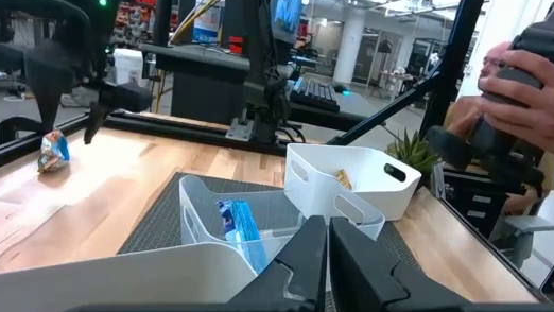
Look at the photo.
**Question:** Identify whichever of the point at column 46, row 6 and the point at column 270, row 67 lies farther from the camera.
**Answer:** The point at column 270, row 67

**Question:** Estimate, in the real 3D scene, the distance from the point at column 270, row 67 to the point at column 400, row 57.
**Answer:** 3334 millimeters

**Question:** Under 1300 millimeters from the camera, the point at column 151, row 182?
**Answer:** Yes

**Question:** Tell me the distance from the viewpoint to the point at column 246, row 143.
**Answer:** 743 millimeters

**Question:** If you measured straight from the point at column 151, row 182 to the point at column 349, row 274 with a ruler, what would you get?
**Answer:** 511 millimeters

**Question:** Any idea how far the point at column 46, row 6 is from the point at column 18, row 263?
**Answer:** 266 millimeters

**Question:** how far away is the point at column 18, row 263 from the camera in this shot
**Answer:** 349 millimeters

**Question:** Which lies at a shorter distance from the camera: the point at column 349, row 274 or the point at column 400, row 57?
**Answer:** The point at column 349, row 274

